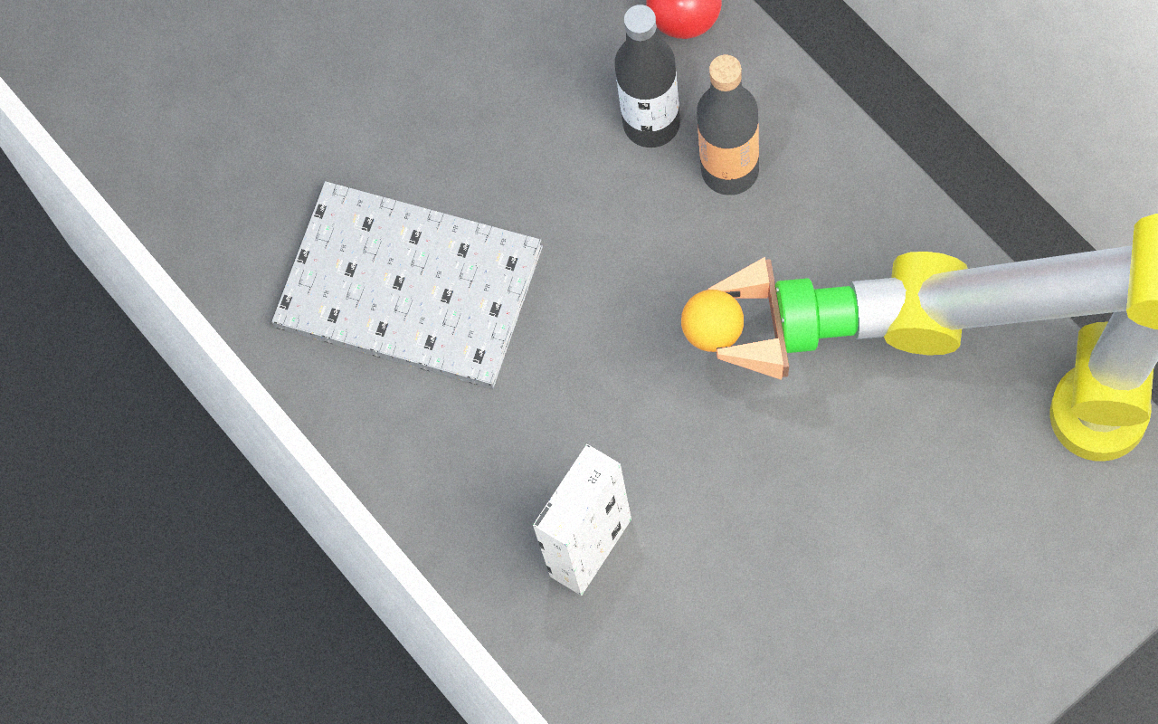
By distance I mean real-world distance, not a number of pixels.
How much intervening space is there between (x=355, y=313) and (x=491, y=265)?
14.6 cm

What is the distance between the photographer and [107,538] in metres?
3.345

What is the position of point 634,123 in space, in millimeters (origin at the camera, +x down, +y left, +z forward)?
(-243, -57, 2582)

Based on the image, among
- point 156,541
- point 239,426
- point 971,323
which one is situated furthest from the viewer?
point 156,541

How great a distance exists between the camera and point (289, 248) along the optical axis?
8.600ft

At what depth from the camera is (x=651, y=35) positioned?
2.432 metres

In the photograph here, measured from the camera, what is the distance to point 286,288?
8.488ft

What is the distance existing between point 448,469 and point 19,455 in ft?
3.495

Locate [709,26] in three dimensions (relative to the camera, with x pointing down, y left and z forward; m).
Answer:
(-0.349, -0.136, 2.635)

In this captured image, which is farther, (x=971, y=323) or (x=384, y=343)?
(x=384, y=343)

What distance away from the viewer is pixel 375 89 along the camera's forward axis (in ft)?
8.777

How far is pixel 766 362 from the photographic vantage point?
2.382 metres

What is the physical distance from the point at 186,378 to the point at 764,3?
0.971m

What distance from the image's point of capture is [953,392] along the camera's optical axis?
2515 mm

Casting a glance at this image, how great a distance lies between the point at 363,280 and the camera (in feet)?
8.477

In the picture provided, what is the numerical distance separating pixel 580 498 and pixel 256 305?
47.7cm

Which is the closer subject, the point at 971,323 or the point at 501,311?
the point at 971,323

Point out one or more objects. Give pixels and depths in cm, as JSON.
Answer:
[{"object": "bottle", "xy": [647, 81], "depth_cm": 249.1}, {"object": "book", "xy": [408, 284], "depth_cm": 257.8}]
